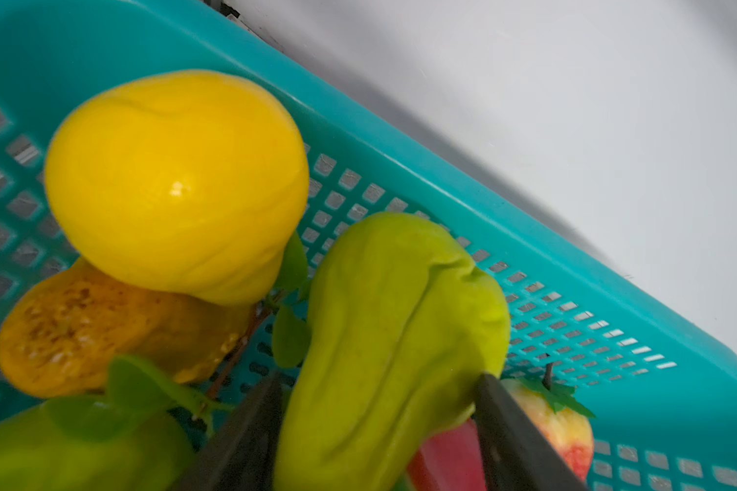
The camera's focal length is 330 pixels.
lateral and vertical gripper move to the teal plastic lattice basket @ (453, 210)	3.3 cm right, 3.2 cm up
the teal plastic lattice basket @ (453, 210) camera range	12.4 cm
